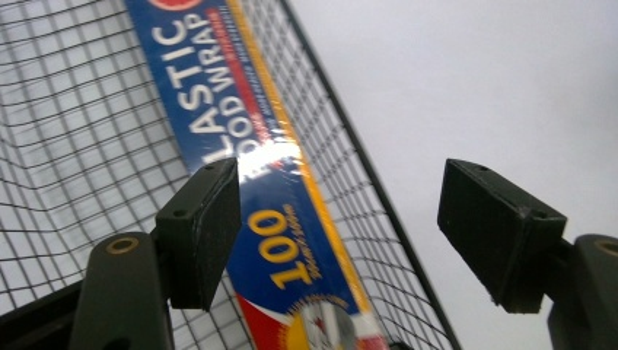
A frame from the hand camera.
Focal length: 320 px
Query: Quick one: the plastic food wrap box near (241, 146) or the spot at pixel (446, 152), which is farther out from the camera?
Result: The spot at pixel (446, 152)
Query: How far is the spot at pixel (337, 305) from me, looking through this camera, in metres?
Result: 0.132 m
Query: Distance of the plastic food wrap box near (241, 146) relative to the spot at pixel (456, 60), in metres?
Result: 0.192 m
Query: Tell me the depth offset from the spot at pixel (295, 321) to the spot at pixel (456, 60). In metres, please.
Result: 0.113 m
Query: Check whether the spot at pixel (353, 254) lies at a greater depth than the spot at pixel (588, 86).
Result: No
Query: So how far is the spot at pixel (295, 321) from the spot at pixel (471, 82), in metres?
Result: 0.217 m
Query: What's the camera depth reading for the spot at pixel (471, 82), in metres?
Result: 0.241 m
Query: How far is the spot at pixel (353, 254) located from the spot at pixel (588, 86), in metres?
Result: 0.240 m
